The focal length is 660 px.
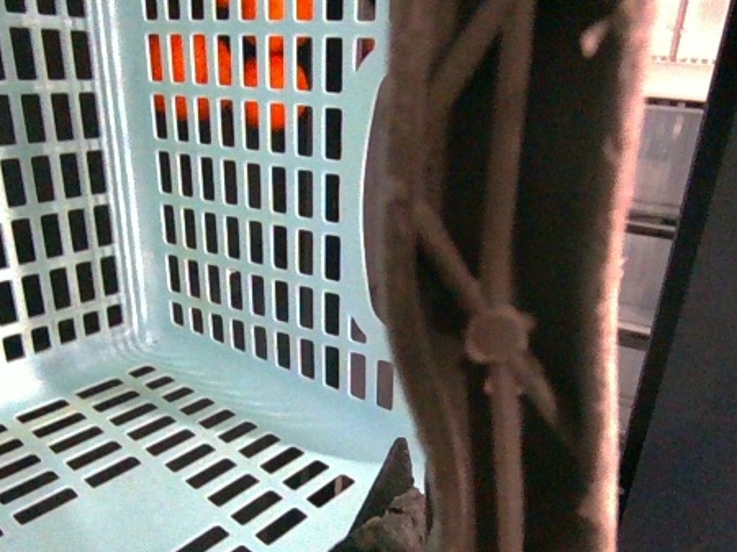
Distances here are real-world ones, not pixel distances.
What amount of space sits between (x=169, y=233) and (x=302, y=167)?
102 millimetres

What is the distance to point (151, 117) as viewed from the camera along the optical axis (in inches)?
13.34

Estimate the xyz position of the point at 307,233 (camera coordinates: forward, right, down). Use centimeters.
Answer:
(31.1, -2.9, -2.0)

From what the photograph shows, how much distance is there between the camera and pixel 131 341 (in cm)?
37.6

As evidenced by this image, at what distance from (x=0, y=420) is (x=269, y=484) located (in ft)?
0.46

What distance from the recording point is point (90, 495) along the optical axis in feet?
0.90

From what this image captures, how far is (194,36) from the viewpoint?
311 millimetres

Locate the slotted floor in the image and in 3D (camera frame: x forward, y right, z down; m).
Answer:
(63, 470), at (0.287, -0.136, 0.087)

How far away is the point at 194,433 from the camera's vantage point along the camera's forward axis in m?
0.31

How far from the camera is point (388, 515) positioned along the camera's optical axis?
0.275 feet

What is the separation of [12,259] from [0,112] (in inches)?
2.67

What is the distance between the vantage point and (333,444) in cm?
30.6

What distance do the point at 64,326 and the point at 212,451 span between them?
113 millimetres

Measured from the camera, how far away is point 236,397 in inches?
13.24

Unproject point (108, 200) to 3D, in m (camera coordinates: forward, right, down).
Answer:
(0.353, -0.137, -0.039)
